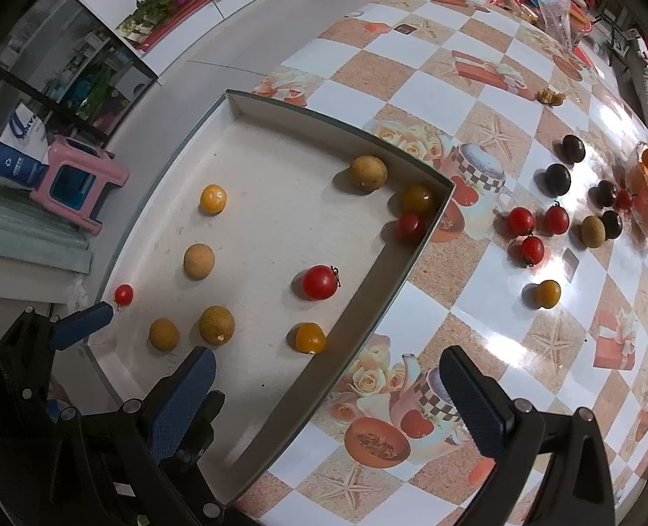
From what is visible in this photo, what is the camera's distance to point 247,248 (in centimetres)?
19.7

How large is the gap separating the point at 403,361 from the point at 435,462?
9.4 cm

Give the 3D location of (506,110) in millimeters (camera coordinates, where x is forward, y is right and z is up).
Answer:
(184, 178, 152)

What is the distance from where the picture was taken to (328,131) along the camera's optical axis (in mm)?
184

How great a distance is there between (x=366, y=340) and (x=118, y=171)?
1.40m

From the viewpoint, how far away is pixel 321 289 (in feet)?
0.55

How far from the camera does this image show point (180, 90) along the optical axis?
104.6 centimetres

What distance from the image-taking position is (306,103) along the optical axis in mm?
218

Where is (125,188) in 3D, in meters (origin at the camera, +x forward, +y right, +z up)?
(0.997, -0.963, 0.374)

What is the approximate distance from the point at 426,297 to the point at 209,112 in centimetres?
23.8

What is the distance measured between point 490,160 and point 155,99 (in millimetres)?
1654

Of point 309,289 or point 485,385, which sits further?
point 309,289

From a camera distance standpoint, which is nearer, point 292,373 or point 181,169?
point 292,373

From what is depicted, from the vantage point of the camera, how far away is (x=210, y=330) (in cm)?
16.5

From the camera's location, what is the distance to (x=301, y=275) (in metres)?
0.19

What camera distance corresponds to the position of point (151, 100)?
1.08 metres

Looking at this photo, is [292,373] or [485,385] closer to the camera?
[485,385]

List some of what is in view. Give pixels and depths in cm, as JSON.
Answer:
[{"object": "table", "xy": [507, 324], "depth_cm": 15.9}]
